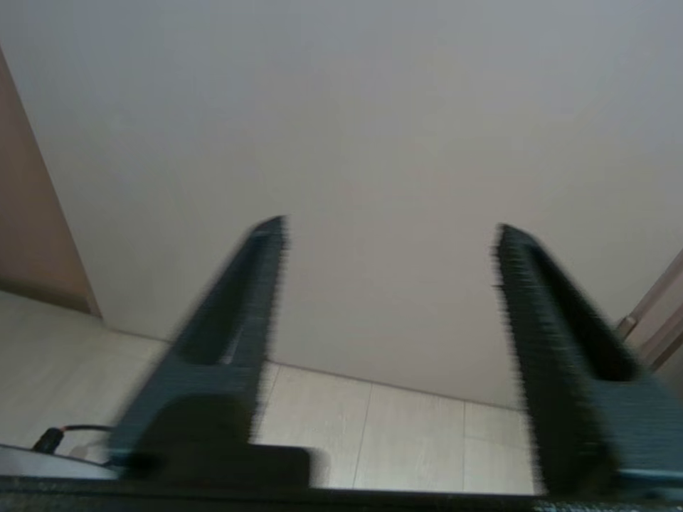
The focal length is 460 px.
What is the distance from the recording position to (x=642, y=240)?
0.616m

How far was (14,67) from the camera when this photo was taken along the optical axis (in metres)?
0.616

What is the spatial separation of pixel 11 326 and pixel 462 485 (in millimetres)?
956

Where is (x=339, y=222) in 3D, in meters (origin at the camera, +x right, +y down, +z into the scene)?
(-0.003, -0.049, 0.678)

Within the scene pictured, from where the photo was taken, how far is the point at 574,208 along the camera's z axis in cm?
60.0

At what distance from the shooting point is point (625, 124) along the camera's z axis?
518 millimetres

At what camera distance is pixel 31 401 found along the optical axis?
2.795 ft

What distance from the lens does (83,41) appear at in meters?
0.568

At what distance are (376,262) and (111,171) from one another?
425mm

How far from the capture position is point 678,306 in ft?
2.191

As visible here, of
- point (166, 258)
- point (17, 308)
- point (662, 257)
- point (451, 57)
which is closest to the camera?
point (451, 57)

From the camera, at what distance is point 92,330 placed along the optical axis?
97.4cm

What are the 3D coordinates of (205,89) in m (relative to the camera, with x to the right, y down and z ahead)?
(-0.171, -0.210, 0.577)

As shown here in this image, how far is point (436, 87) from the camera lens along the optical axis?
20.68 inches

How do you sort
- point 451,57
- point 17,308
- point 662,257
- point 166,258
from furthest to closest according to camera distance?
point 17,308, point 166,258, point 662,257, point 451,57

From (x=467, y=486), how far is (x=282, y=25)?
0.772 metres

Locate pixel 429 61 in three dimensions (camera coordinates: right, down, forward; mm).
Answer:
(97, -216, 508)

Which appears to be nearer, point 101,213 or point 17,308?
point 101,213

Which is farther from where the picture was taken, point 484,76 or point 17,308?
point 17,308

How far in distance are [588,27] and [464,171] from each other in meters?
0.201

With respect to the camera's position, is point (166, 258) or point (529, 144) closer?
point (529, 144)

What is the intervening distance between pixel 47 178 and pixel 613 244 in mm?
905

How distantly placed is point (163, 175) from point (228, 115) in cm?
15.7
